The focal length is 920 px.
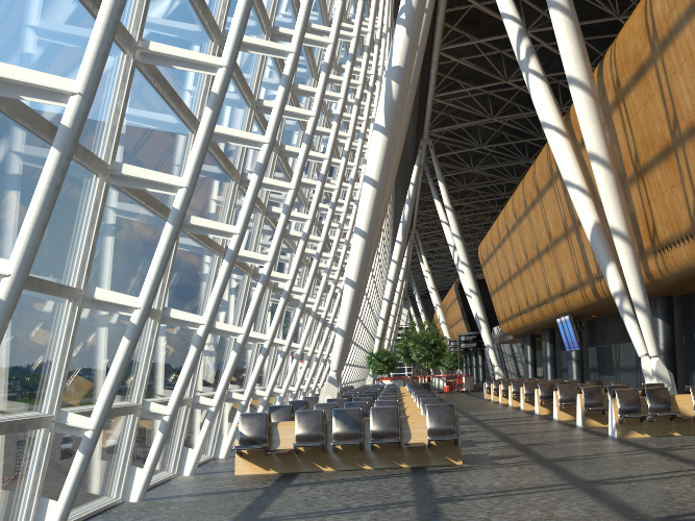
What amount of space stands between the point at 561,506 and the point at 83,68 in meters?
5.77

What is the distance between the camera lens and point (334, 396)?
20.9m

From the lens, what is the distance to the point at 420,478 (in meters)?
11.4

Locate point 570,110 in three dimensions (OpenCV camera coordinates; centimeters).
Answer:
(577, -385, 2386)

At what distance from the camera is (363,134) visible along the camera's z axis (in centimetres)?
2204

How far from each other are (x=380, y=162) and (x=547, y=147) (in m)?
8.89

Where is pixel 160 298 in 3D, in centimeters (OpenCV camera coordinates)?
(-217, 46, 1090)

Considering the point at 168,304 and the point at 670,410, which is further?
the point at 670,410

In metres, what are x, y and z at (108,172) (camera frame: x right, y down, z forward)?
(-2.09, -0.76, 8.30)

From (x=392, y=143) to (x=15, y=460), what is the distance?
13.9m

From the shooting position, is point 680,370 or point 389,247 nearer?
point 680,370

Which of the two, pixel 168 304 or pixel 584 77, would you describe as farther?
pixel 584 77

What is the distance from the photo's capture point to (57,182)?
5514mm

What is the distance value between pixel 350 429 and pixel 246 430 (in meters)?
1.50

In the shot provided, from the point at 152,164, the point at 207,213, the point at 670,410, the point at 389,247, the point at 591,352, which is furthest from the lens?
the point at 389,247

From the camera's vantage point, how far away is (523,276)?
37.4 meters

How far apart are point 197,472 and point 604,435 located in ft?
25.3

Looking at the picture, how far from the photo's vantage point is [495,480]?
10767 millimetres

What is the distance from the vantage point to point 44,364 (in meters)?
7.83

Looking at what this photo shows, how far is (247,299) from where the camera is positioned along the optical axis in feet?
53.6

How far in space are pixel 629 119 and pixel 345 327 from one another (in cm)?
757

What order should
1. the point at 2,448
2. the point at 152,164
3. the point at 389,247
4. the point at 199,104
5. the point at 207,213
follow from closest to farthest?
1. the point at 2,448
2. the point at 152,164
3. the point at 199,104
4. the point at 207,213
5. the point at 389,247

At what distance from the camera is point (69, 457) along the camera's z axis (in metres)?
8.86
